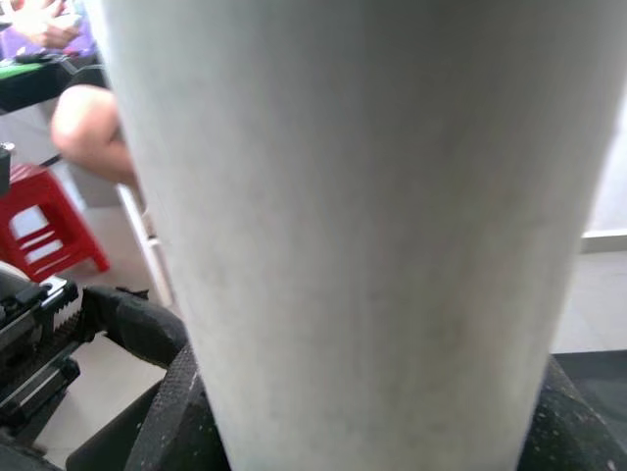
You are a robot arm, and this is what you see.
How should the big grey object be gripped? Close the gripper evenly on both of its smooth, tapering sides, with only gentle force until it is held steady.
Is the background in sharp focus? No, the background looks soft and blurry.
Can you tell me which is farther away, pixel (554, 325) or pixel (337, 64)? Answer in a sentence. Pixel (554, 325) is more distant.
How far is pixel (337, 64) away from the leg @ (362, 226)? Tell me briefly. Straight line: 17mm.
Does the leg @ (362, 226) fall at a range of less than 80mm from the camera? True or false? True.
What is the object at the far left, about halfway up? It is a red stool that looks like plastic.
